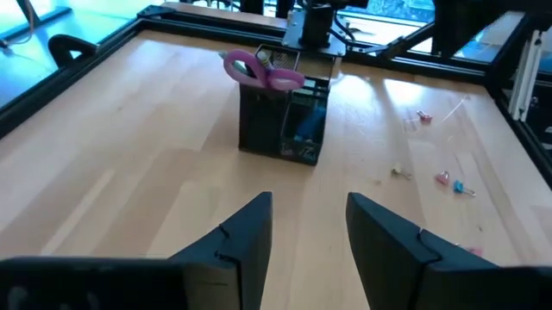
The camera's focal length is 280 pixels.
Determine if the end effector, advanced 500 mm along its pointing direction, would still be short of the organizer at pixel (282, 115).
=> no
How much farther forward along the approach axis is the scissors than the fingertips? Use a full sentence.
=> The approach-axis offset between the TCP and the scissors is 179 mm.
left or right of the gripper, the scissors? Use a full sentence.
=> With the gripper as reference, the scissors sit to the left.
